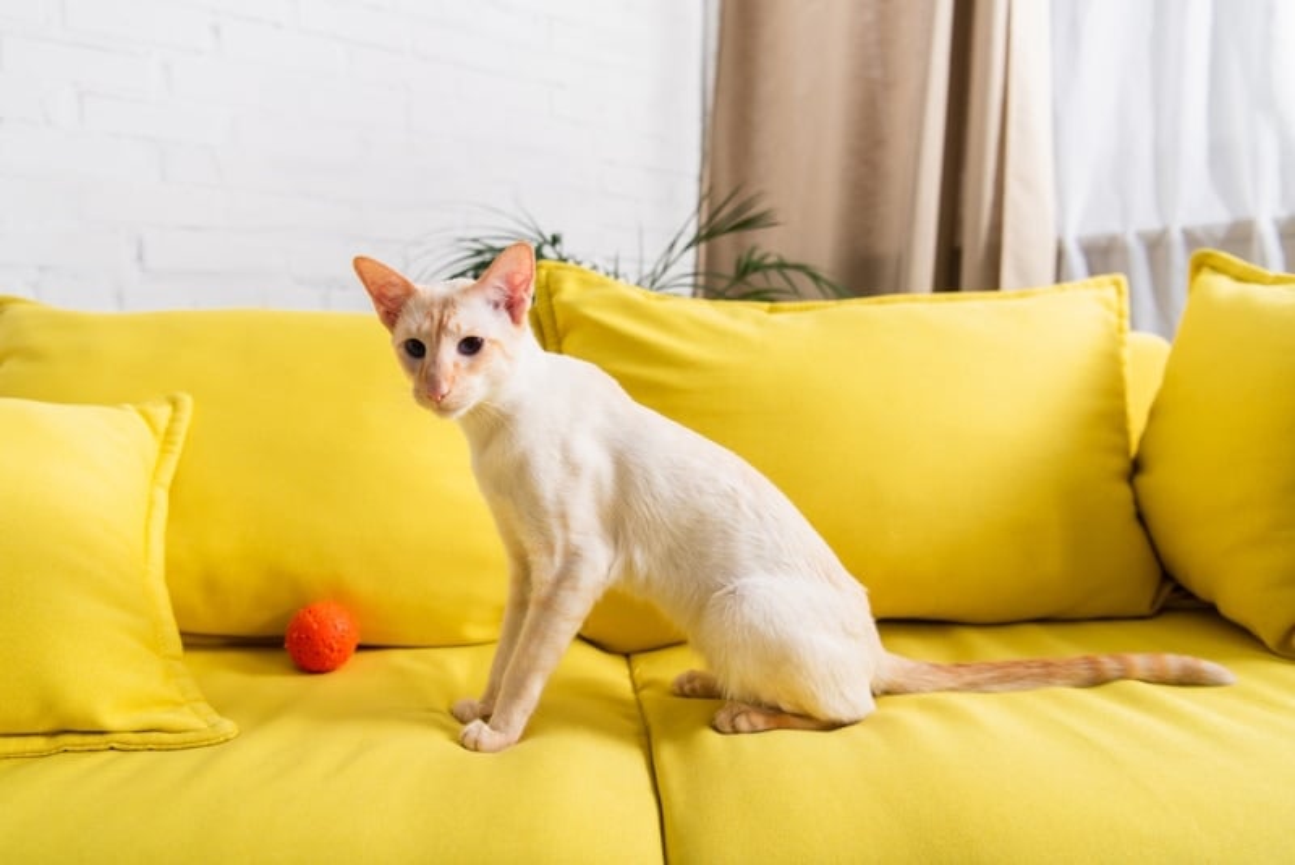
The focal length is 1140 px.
**Question:** The yellow throw pillow at pixel 902,434 or the cat at pixel 659,535, farther from camera? Tell me briefly.
**Answer:** It's the yellow throw pillow.

**Question:** Could you work out the distance between the cat at pixel 659,535 and the yellow throw pillow at pixel 902,434? Use centimeters. Tell me briefly.
**Answer:** Close to 29.3cm.

**Question:** How far does pixel 1253,491 sit from pixel 1221,535? Use centimeters. Tell me briefly.
**Answer:** I get 4.9cm.

**Question:** I'd like to know the distance between pixel 1067,502 and pixel 981,616. Use centimeters. Tell me briefly.
**Answer:** roughly 13.4cm

**Question:** Distance from camera to pixel 1221,535: does it exceed 60cm?
**Answer:** yes

**Question:** How far is pixel 1067,502 from me, looking through this camera? Use centimeters. Tell me briefly.
**Answer:** I'd say 107.5cm.

**Question:** please estimate depth for pixel 1253,491
Use centimeters. Tell me briefly.
**Answer:** Close to 99.1cm.

